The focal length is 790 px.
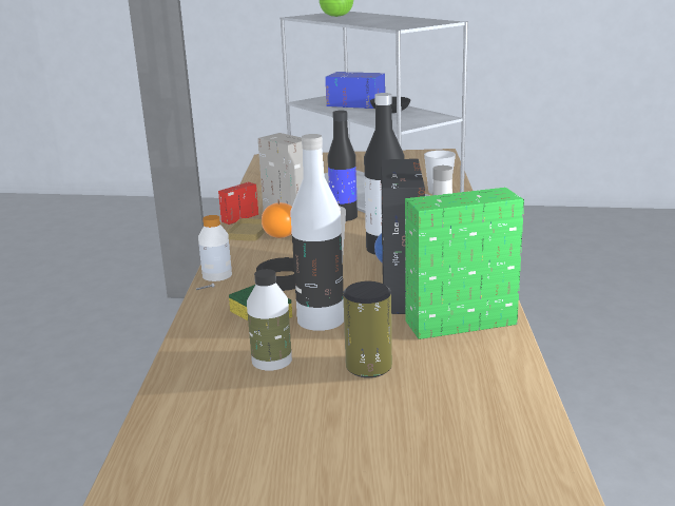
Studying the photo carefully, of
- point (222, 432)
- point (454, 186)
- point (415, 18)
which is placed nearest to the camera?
point (222, 432)

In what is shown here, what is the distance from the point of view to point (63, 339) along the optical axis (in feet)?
9.070

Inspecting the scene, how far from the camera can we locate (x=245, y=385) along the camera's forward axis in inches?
42.94

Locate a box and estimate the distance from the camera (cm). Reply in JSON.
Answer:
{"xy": [238, 202], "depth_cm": 170.2}

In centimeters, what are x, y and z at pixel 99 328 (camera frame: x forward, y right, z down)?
(283.7, -85.8, 27.2)

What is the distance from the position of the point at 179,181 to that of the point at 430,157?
1.329m

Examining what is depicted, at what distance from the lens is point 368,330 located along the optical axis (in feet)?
3.489

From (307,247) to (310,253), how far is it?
11 millimetres

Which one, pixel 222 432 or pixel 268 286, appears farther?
pixel 268 286

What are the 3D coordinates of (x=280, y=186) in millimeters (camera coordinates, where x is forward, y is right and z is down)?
(1680, -123, -143)

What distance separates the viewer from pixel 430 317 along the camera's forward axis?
1.183 metres

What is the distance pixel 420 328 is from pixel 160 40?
6.100 ft

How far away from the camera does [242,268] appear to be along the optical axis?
1.474 m

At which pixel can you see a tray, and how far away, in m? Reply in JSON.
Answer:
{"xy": [246, 230], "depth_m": 1.654}

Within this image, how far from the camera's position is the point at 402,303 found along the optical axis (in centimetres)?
126.6

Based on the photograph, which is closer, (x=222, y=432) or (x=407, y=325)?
(x=222, y=432)

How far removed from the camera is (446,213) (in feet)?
3.694

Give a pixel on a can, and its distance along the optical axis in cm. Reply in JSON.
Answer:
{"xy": [367, 329], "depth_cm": 106.3}

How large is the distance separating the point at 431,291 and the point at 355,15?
873 mm

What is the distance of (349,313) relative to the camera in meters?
1.067
